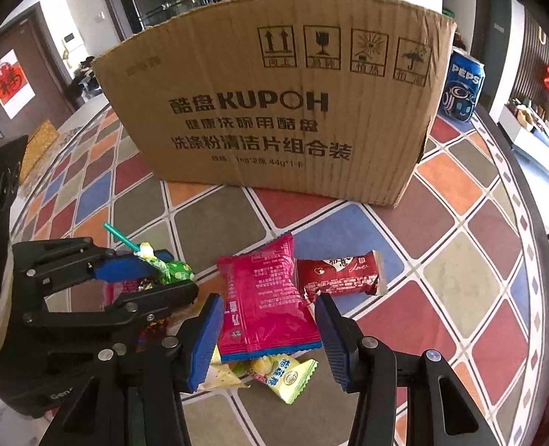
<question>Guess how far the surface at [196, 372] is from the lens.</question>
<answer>63mm or so.</answer>
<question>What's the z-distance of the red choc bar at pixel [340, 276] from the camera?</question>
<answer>Roughly 128mm.</answer>
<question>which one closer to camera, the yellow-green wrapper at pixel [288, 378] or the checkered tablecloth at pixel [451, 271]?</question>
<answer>The yellow-green wrapper is closer.</answer>
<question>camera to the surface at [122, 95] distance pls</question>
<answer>The camera is 122mm from the surface at [122, 95].</answer>
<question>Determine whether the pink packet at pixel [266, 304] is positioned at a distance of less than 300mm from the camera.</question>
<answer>yes</answer>
